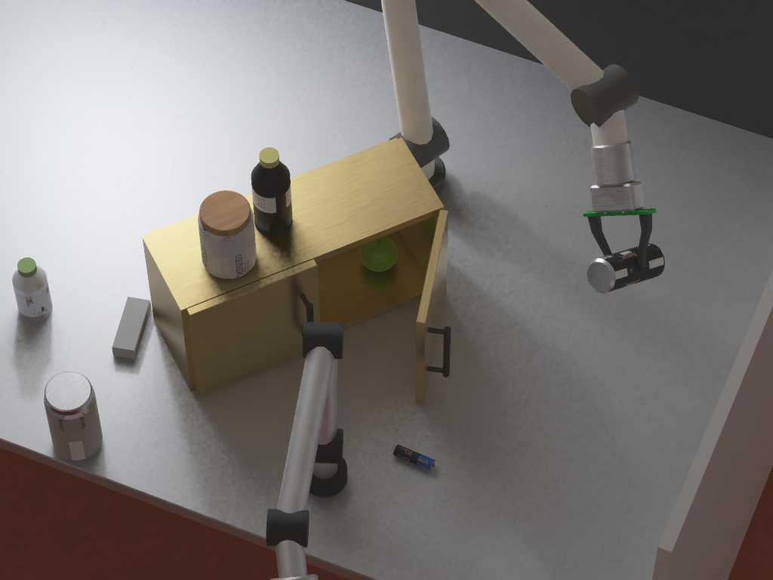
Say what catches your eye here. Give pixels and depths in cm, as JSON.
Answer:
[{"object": "block", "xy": [131, 328], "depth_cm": 416.8}]

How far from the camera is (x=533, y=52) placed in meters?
3.869

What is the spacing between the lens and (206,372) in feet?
13.373

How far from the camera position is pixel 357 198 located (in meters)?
4.053

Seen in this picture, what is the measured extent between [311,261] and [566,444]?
0.498 meters

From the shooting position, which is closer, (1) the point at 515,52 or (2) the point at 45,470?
(1) the point at 515,52

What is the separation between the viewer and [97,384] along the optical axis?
413.7 cm

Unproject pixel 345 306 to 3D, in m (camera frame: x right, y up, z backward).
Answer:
(-0.067, -0.026, -4.202)

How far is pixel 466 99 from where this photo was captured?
4462 millimetres

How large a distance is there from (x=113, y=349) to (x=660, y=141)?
1.002 m

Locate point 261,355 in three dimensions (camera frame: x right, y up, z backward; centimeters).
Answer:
(-19.8, -10.4, -411.0)

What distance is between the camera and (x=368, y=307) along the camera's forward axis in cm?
420.0

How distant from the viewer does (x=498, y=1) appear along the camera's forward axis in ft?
12.636

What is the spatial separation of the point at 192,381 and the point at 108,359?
0.154m

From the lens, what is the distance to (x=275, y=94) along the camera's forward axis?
447.0 cm

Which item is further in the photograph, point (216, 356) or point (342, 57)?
point (342, 57)

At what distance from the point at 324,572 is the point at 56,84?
101.2 centimetres

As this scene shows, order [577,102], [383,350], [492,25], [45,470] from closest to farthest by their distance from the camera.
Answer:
[577,102] → [383,350] → [492,25] → [45,470]
